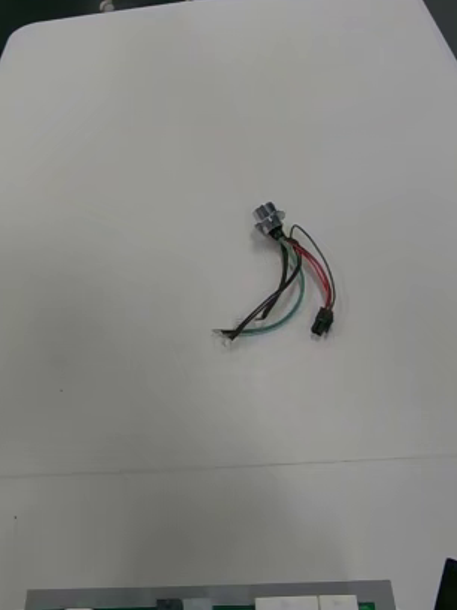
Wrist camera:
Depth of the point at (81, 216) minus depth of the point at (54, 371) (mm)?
137
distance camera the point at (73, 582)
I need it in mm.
456
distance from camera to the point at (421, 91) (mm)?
818
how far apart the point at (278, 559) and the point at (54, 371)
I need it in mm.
277
